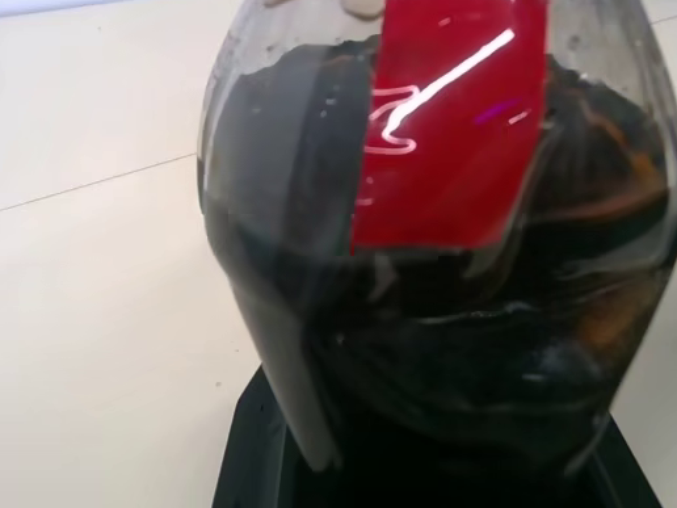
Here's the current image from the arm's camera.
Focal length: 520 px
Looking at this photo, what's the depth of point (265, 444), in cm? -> 6.3 centimetres.
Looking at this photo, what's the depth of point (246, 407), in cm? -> 7.2 centimetres.
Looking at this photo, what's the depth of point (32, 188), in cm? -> 24.0 centimetres.
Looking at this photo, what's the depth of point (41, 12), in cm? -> 48.1 centimetres.
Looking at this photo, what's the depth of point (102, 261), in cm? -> 19.7 centimetres.
